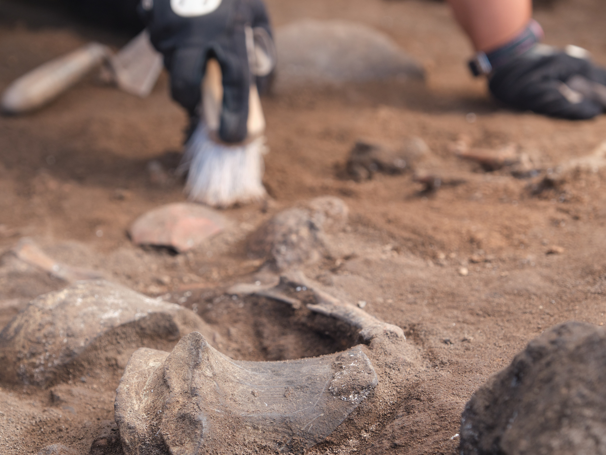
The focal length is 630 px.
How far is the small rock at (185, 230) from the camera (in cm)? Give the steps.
Opposite edges: (128, 233), (230, 223)
Actual size: about 40.6 cm
Apparent size = sqrt((230 - 128)^2 + (233 - 223)^2) = 102 px
Depth = focal length * actual size / apparent size = 630 * 40.6 / 102 = 250.8 cm
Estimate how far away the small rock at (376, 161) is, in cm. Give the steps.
Opposite edges: (346, 171), (405, 160)
Actual size: about 26.8 cm
Apparent size = sqrt((405 - 346)^2 + (171 - 160)^2) = 60 px
Depth = focal length * actual size / apparent size = 630 * 26.8 / 60 = 281.4 cm
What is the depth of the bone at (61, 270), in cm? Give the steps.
Opposite edges: (22, 238), (104, 278)
Actual size: about 32.3 cm
Apparent size = sqrt((104 - 22)^2 + (278 - 238)^2) = 91 px
Depth = focal length * actual size / apparent size = 630 * 32.3 / 91 = 223.6 cm
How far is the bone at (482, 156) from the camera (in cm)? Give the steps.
Opposite edges: (452, 151), (521, 158)
Actual size: about 30.3 cm
Apparent size = sqrt((521 - 452)^2 + (158 - 151)^2) = 69 px
Depth = focal length * actual size / apparent size = 630 * 30.3 / 69 = 276.7 cm
